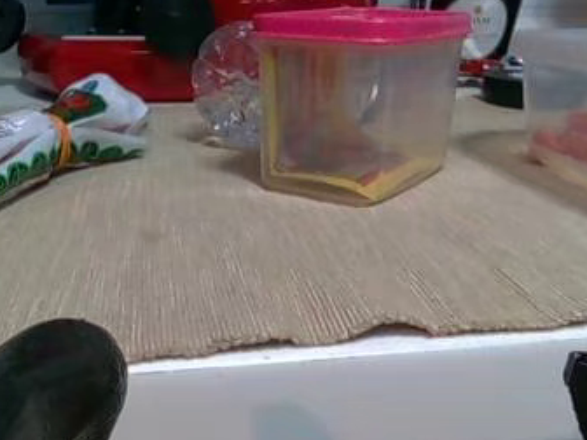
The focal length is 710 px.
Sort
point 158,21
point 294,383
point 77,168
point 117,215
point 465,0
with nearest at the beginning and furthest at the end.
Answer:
point 294,383
point 117,215
point 77,168
point 158,21
point 465,0

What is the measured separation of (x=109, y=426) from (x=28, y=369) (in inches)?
0.96

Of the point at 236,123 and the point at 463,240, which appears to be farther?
the point at 236,123

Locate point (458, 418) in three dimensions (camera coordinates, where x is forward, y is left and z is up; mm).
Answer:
(180, -42, -51)

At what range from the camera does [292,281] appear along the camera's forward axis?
0.205 metres

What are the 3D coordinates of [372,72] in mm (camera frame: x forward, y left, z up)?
(261, -28, 52)

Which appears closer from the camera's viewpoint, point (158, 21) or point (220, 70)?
point (220, 70)

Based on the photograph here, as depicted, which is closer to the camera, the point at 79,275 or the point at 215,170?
the point at 79,275

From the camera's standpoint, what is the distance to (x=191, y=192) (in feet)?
0.933

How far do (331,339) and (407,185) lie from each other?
0.129 m

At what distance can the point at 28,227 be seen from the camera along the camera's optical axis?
0.238m

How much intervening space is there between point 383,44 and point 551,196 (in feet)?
0.297

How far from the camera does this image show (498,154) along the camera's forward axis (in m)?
0.348

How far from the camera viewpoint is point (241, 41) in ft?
1.081

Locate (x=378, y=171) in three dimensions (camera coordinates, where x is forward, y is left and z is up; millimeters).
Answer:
(282, -33, 18)

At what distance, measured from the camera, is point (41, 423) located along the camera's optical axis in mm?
72

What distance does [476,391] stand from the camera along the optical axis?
179 millimetres

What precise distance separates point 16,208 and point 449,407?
6.66 inches

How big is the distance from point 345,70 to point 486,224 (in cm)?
7.4

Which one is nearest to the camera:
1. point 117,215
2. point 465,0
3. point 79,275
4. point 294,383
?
point 294,383

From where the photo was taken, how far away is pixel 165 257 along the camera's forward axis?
0.219 metres

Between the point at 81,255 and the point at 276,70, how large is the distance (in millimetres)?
104

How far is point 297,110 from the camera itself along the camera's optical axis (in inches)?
10.75
